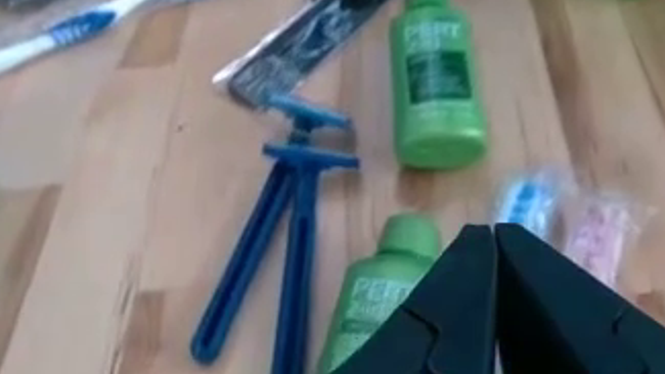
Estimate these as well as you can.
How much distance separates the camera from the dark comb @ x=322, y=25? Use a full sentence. The dark comb @ x=322, y=25 is at a depth of 34.4 cm.
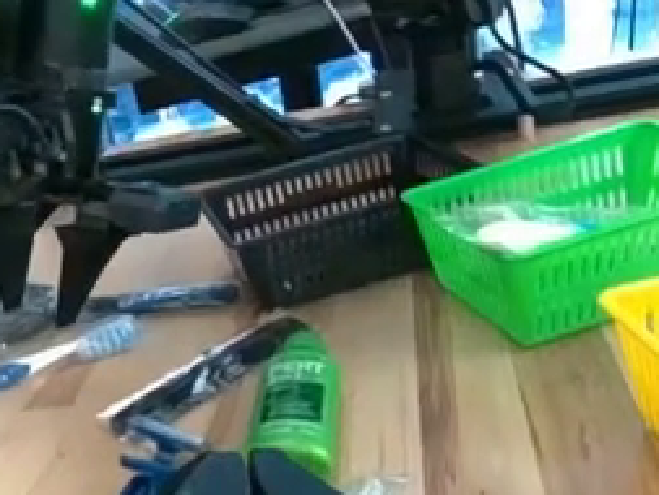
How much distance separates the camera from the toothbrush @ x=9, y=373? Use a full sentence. The toothbrush @ x=9, y=373 is at a depth of 47.4 cm.
